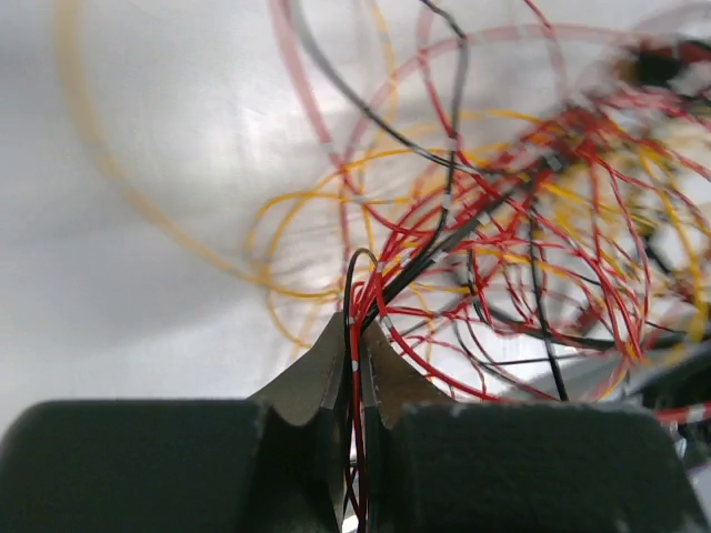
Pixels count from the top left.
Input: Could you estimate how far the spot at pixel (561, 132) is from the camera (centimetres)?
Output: Roughly 22.0 cm
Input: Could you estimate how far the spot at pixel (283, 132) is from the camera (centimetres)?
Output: Roughly 16.6 cm
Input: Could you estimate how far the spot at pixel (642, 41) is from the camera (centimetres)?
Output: Roughly 22.0 cm
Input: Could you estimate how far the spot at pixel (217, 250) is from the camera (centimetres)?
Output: Roughly 16.9 cm
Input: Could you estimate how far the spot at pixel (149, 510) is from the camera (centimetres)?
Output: Roughly 2.8 cm
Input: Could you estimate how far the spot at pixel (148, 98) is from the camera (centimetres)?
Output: Roughly 14.5 cm
